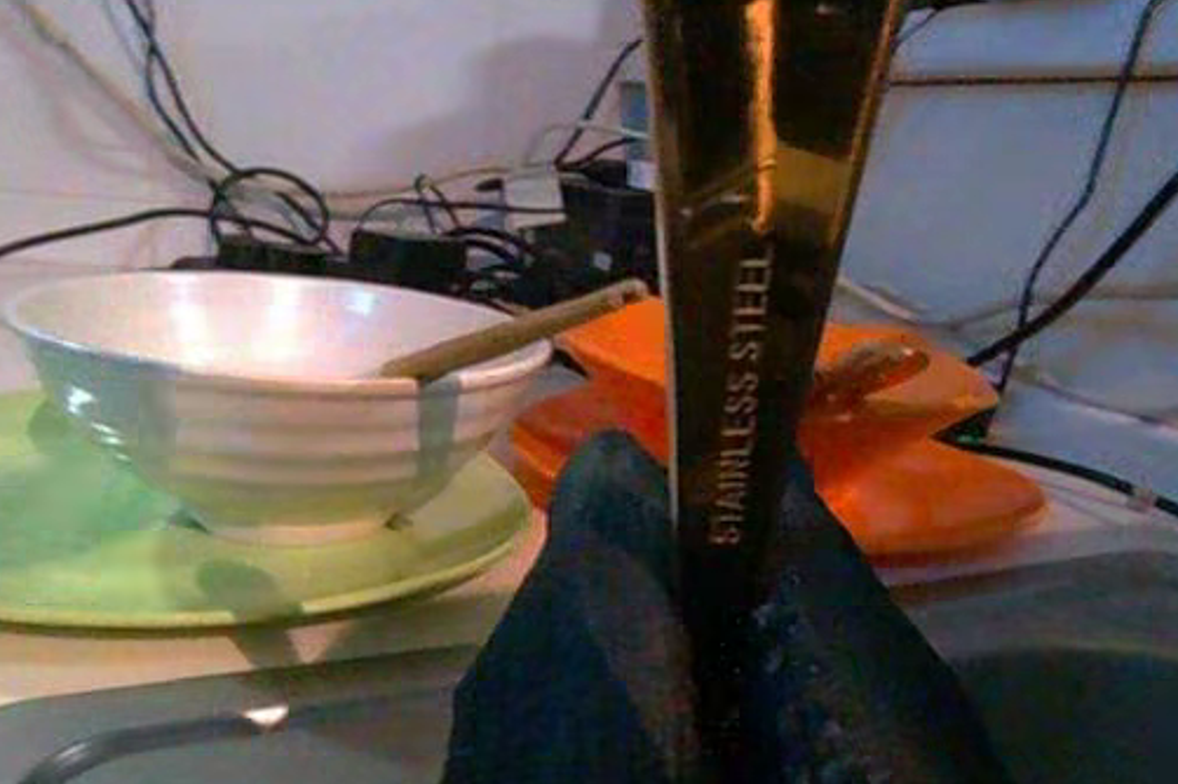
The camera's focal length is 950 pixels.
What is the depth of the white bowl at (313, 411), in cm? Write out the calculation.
True span: about 12.0 cm
Endpoints: (50, 395), (506, 423)
Span in the image = sqrt((506 - 50)^2 + (423 - 395)^2) = 457 px
Depth = focal length * true span / span in the image = 950 * 12.0 / 457 = 24.9 cm
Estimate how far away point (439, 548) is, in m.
0.28
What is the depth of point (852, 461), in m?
0.35
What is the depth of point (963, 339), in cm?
52.1
